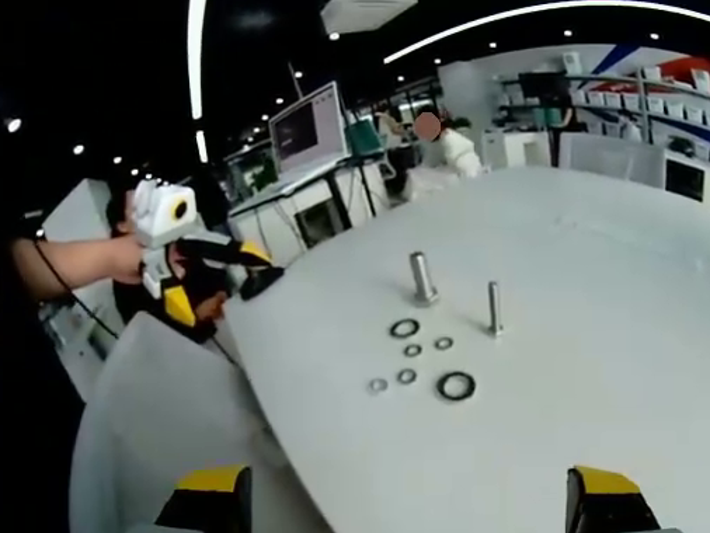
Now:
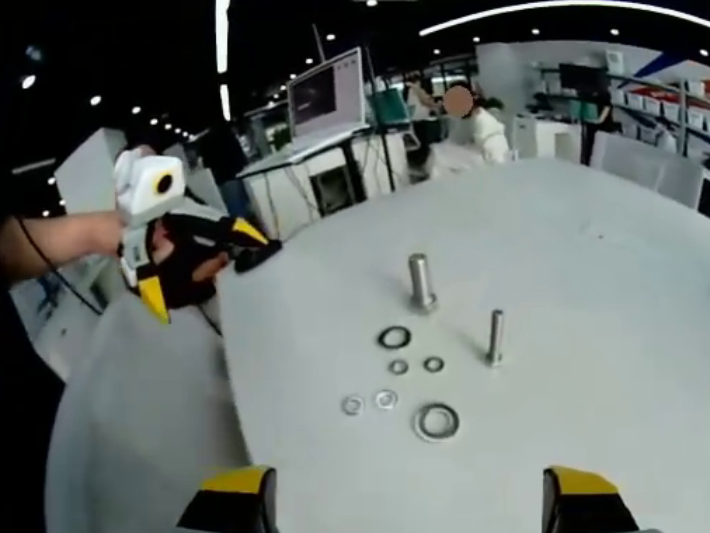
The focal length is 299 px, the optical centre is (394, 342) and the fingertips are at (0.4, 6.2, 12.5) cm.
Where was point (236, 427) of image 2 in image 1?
[265, 428]
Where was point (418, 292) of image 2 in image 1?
[421, 286]
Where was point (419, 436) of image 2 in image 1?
[441, 400]
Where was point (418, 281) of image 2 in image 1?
[420, 276]
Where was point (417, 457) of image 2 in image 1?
[441, 420]
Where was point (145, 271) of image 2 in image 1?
[169, 282]
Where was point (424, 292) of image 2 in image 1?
[426, 286]
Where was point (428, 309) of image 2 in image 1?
[431, 301]
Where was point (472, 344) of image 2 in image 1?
[475, 322]
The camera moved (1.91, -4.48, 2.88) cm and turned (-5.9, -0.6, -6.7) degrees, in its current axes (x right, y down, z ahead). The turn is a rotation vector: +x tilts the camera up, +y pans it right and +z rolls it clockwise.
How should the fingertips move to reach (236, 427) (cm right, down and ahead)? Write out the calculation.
Match in image 1: (265, 428)
Lens distortion: too large to triangulate
Depth ≈ 28.3 cm
Right of the camera ≈ -17.2 cm
Down from the camera ≈ 9.2 cm
Offset = (right, down, depth) − fingertips = (-17.2, 9.2, 28.3) − (0.4, 6.2, 12.5) = (-17.6, 3.0, 15.8) cm
Between the fingers? no
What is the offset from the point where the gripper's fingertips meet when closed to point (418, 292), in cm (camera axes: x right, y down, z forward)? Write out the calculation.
Match in image 1: (421, 286)
Lens distortion: small
Corrected for the turn = (421, 286) rotated by (5.9, 0.6, 6.7) degrees = (433, 257)
Parallax in y = 257 − 292 = -35 px
Pixels from centre = 257 − 342 = -85 px
Depth = (focal length × move down − pixels from centre × move ahead) / parallax = (299 × (-4.48) − (-85) × 2.88) / (-35) = (-1339.52 − (-244.8)) / (-35) = -1094.72 / (-35) = 31.3 cm
Right of the camera = (x − centre x) × depth / focal length = (418 − 394) × 31.3 / 299 = 2.5 cm
Down from the camera = (y − centre y) × depth / focal length = (292 − 342) × 31.3 / 299 = -5.2 cm
Offset = (right, down, depth) − fingertips = (2.5, -5.2, 31.3) − (0.4, 6.2, 12.5) = (2.1, -11.4, 18.8) cm
Between the fingers? no
